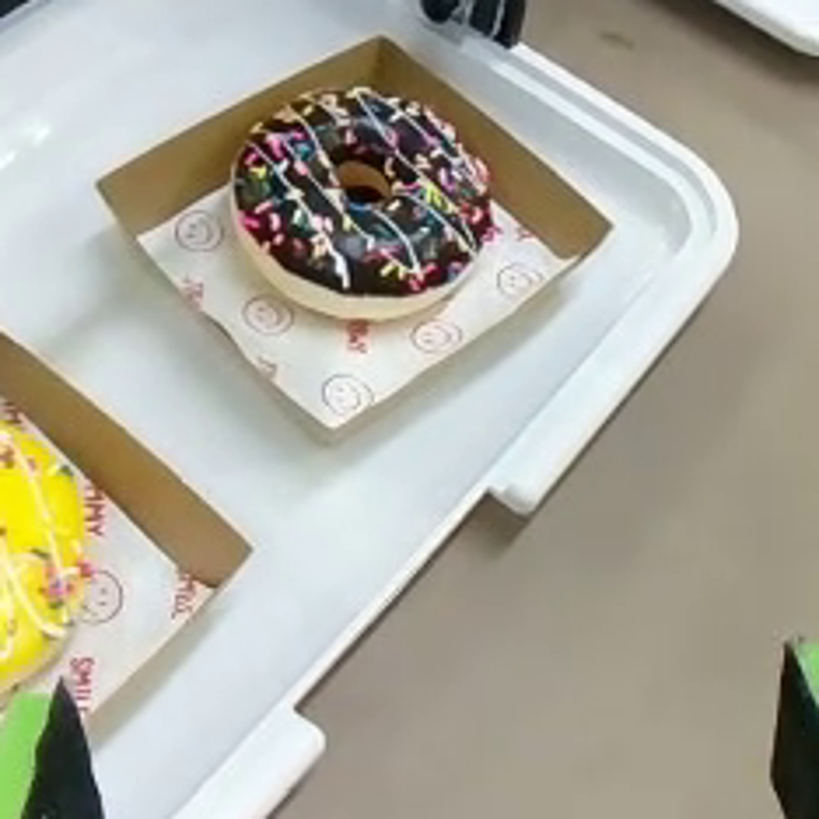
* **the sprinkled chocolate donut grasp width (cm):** 9
